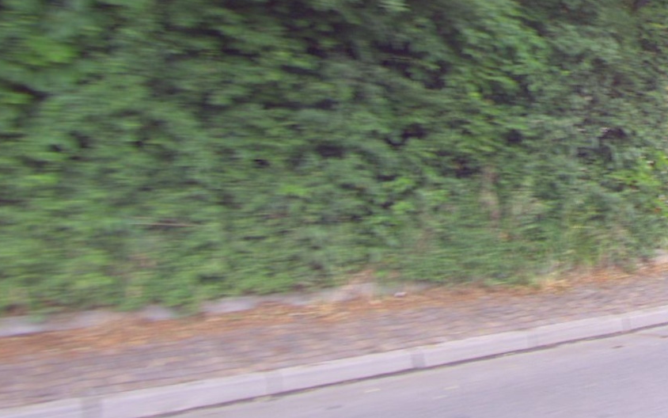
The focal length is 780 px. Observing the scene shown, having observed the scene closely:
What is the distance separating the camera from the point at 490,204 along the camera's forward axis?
23.4 feet

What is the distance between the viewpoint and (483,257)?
6848mm

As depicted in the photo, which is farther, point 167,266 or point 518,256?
point 518,256

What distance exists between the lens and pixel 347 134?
20.6ft

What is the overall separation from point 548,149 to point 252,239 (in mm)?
3051

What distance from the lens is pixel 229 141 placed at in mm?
6302

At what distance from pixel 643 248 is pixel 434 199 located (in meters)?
2.48

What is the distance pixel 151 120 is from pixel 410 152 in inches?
84.2

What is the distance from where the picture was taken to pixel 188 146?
588 centimetres

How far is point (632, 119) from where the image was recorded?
790 centimetres

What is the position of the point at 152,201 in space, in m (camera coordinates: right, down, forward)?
(-1.26, -0.07, 5.90)

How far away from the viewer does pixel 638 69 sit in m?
7.89

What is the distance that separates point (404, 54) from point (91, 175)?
2.71 meters

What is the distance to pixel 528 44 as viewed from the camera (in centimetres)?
830

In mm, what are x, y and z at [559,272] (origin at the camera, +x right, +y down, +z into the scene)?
(2123, 589, 7189)

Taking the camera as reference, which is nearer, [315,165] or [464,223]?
[315,165]

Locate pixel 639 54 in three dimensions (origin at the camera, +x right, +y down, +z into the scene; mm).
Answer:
(3325, -1610, 8019)

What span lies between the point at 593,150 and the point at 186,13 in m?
4.42

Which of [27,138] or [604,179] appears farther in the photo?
[604,179]

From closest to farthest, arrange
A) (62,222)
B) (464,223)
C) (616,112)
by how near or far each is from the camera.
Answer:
(62,222) → (464,223) → (616,112)

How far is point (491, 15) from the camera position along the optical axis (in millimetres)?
6534

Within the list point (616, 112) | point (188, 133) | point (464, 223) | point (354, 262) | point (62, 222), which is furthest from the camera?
point (616, 112)

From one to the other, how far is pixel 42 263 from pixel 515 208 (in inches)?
153
